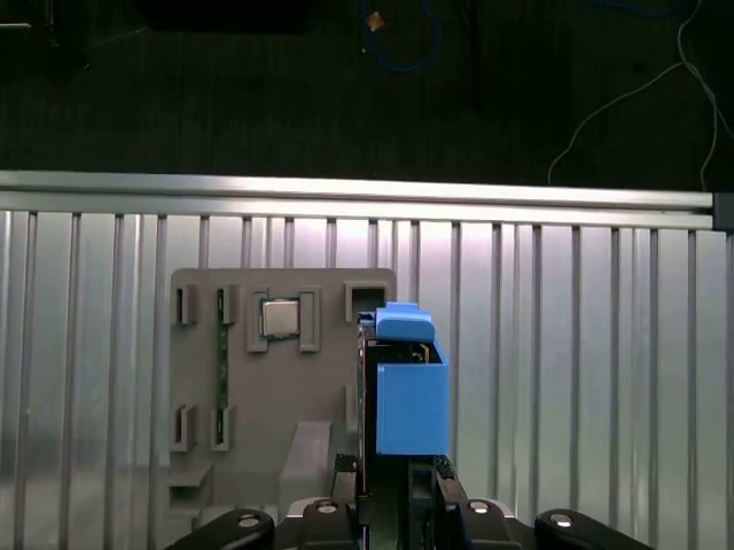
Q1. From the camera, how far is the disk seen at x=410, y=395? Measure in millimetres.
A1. ~125mm.

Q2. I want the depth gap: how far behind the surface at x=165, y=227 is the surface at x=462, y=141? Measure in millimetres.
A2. ~834mm.

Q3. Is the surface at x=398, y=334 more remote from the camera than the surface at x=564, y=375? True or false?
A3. False.

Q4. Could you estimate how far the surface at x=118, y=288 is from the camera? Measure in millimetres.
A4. ~415mm.

